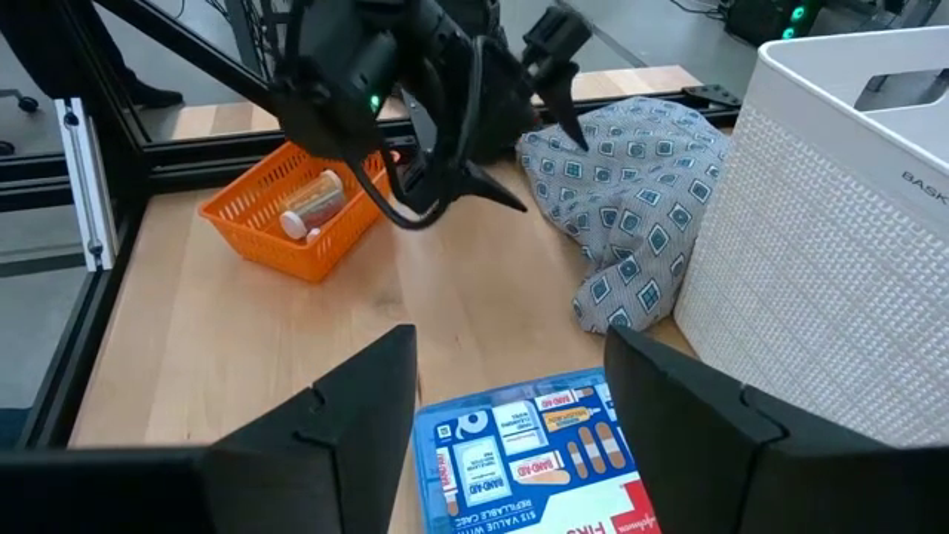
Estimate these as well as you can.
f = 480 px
Operator: Estimate the sideways and vertical offset of the blue first-aid box at pixel x=525, y=465 from the gripper's line of sight. A rough figure will do.
Robot: right 2 cm, then down 15 cm
Operator: Check whether the grey patterned cloth at pixel x=620, y=193 sits less than 20 cm away from the jaw tips.
Robot: nope
Operator: how far to the orange basket at pixel x=242, y=209 from the fingertips
A rough figure will do.
Robot: 40 cm
Operator: If I'm looking through this camera, how far away is the blue first-aid box at pixel x=525, y=465? A rough figure will do.
Robot: 27 cm
